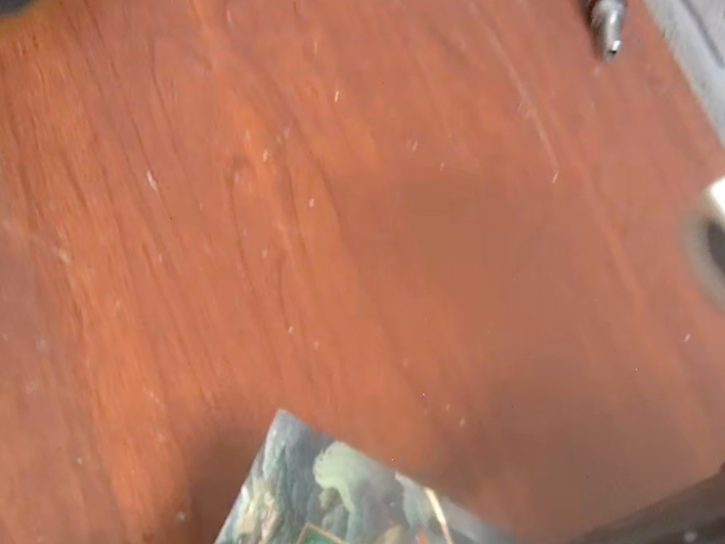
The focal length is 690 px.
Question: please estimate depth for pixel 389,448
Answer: roughly 22.9 centimeters

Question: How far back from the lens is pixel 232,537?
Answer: roughly 15.5 centimeters

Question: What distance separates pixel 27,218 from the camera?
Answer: roughly 19.7 centimeters

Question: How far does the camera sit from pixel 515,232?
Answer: roughly 33.0 centimeters

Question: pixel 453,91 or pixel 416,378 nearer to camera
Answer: pixel 416,378

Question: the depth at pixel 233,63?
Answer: roughly 27.5 centimeters

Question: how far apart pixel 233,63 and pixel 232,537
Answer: roughly 17.8 centimeters

